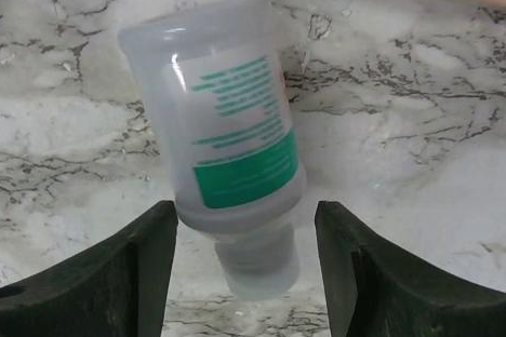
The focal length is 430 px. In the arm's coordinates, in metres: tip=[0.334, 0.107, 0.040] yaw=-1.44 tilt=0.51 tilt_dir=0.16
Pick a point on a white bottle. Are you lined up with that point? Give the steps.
White bottle: pixel (204, 62)
Where the gripper would land: (246, 207)
Offset right in the picture ≈ -0.010 m
Offset up in the picture ≈ 0.053 m
Picture right, in the arm's axes = (cos(yaw), sin(yaw)) = (cos(-1.44), sin(-1.44)) = (0.130, -0.991)
Picture up, in the arm's axes = (-sin(yaw), cos(yaw)) = (0.991, 0.130)
Move = offset right * picture right + offset up * picture up = -0.010 * (0.130, -0.991) + 0.053 * (0.991, 0.130) = (0.051, 0.017) m
New position = tip + move = (0.334, 0.107) + (0.051, 0.017) = (0.385, 0.124) m
Length of the move = sqrt(0.051^2 + 0.017^2) = 0.054 m
Lined up (within 0.02 m)? 0.054 >= 0.02, so no
